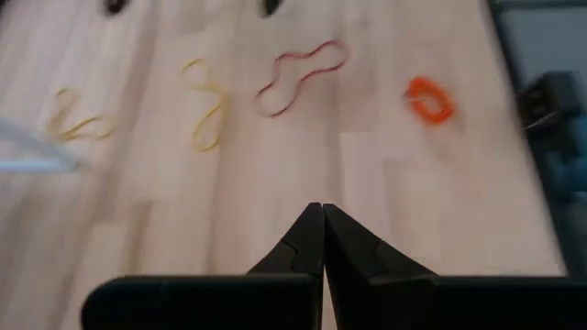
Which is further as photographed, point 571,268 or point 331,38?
point 331,38

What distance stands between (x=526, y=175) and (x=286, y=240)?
327 mm

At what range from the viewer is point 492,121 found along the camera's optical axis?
0.326m

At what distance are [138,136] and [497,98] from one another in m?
0.425

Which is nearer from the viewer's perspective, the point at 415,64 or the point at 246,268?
the point at 246,268

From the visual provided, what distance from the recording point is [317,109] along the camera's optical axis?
0.351 metres

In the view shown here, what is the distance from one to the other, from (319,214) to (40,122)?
0.451m

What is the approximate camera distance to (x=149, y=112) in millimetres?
372

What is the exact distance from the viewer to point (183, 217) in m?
0.317

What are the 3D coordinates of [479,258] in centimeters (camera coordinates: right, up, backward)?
(17.2, -8.5, -27.6)

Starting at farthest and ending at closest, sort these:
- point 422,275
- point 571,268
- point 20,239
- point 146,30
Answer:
point 146,30 → point 20,239 → point 571,268 → point 422,275

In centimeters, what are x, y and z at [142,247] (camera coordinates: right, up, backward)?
(-16.0, -8.3, -30.9)

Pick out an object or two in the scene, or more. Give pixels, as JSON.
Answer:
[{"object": "red rubber band", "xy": [301, 77]}]

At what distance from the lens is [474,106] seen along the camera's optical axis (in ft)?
1.097

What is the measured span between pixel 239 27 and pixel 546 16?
39.9 cm

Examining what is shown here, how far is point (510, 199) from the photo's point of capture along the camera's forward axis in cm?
29.3

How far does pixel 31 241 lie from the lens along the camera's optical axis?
0.322m

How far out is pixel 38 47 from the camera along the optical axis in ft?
1.424
